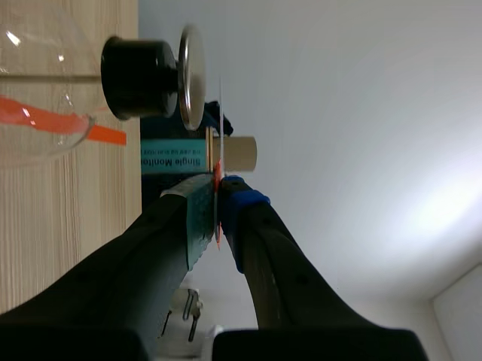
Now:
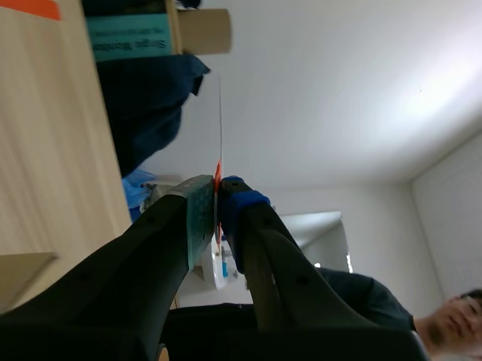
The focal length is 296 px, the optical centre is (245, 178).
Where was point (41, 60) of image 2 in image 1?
[106, 176]
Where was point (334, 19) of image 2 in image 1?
[343, 143]
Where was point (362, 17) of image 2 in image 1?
[368, 143]
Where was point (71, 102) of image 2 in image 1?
[119, 209]
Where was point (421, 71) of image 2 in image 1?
[427, 190]
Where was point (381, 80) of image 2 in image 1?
[390, 197]
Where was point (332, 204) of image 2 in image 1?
hidden
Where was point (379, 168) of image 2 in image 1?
[395, 283]
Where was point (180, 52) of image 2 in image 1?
[212, 169]
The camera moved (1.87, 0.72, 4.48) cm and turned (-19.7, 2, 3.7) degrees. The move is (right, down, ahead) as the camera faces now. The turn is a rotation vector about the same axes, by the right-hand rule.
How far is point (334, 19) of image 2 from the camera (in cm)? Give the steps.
Same point in image 1: (343, 143)
Lens distortion: small
Without the rotation = (343, 143) rotated by (19.7, -2, -3.7) degrees = (336, 25)
Parallax in y = 25 − 19 = 6 px, too small to triangulate
Depth by eye ≈ 103.9 cm
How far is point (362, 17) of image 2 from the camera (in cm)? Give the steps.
Same point in image 1: (368, 143)
Lens distortion: small
Without the rotation = (368, 143) rotated by (19.7, -2, -3.7) degrees = (363, 23)
Parallax in y = 23 − 17 = 6 px, too small to triangulate
Depth by eye ≈ 103.5 cm
